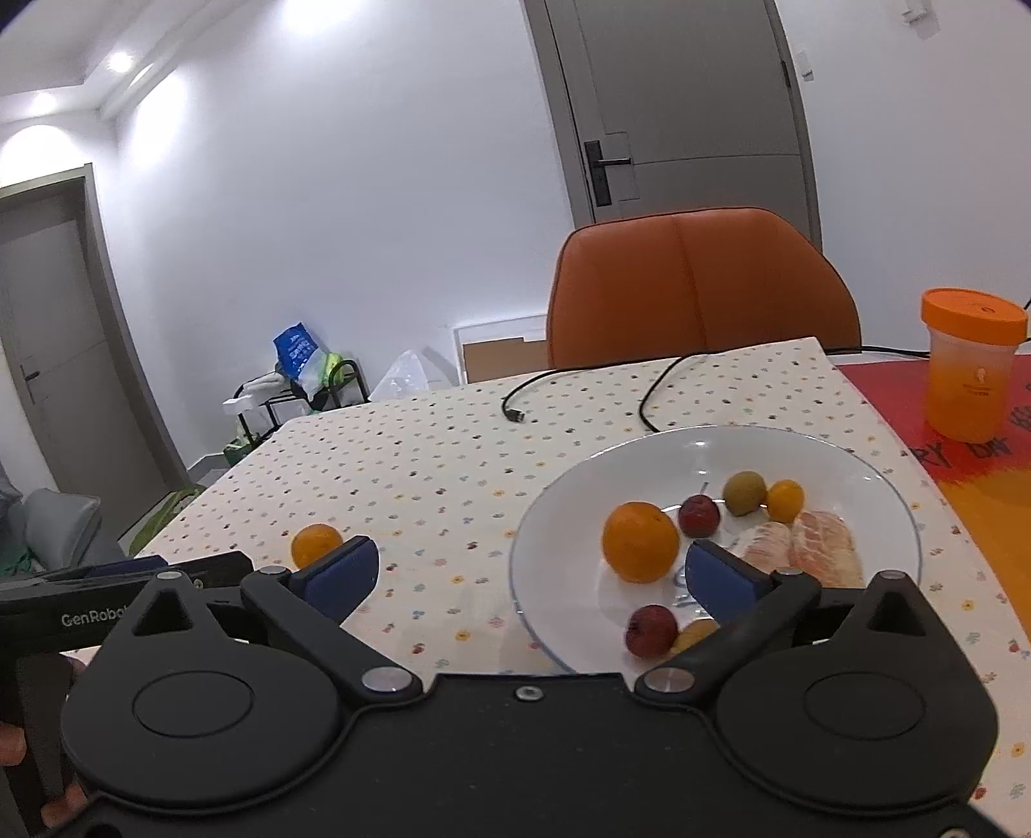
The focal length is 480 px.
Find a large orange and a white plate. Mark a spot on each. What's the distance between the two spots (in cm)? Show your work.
Large orange: at (638, 536), depth: about 22.9 cm
White plate: at (567, 595), depth: about 23.1 cm
Gap across the image: about 4.6 cm
Depth gap = 23.1 - 22.9 = 0.2 cm
Distance = sqrt(gap across the image^2 + depth gap^2) = sqrt(4.6^2 + 0.2^2) = 4.6 cm
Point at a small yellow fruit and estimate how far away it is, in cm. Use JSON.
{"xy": [785, 499], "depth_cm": 24.5}
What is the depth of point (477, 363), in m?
1.815
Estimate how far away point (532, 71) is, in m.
1.354
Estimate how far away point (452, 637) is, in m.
0.237
